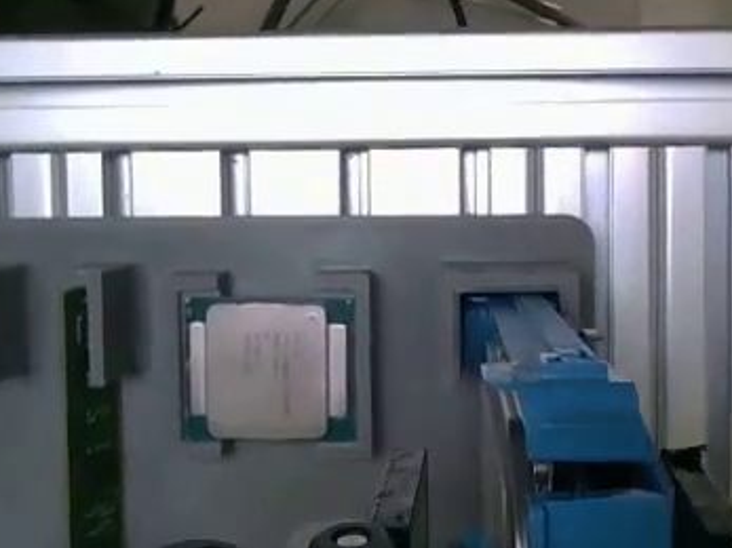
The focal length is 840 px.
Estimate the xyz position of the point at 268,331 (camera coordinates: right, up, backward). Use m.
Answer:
(-0.030, -0.018, -0.270)

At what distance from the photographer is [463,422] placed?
0.27 metres

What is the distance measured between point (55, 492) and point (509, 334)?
0.553 ft

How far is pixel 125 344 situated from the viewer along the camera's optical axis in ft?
0.91

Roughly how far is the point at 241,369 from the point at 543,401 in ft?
0.48

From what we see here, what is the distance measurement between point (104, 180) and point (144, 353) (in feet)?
0.20

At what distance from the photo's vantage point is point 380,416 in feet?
0.90

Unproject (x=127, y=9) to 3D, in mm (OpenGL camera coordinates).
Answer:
(-283, 318, -1021)

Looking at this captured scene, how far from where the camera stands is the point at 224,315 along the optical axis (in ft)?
0.89

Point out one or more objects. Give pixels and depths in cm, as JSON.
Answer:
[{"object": "grey holder plate", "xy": [389, 249], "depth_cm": 27.6}, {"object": "small square chip", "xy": [273, 367], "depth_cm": 27.0}, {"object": "disk", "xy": [572, 433], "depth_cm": 13.2}]

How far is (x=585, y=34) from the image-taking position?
0.917 ft

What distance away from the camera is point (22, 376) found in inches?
11.30

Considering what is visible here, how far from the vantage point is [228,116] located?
11.47 inches

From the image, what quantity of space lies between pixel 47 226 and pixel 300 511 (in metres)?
0.12

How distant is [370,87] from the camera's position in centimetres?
28.7
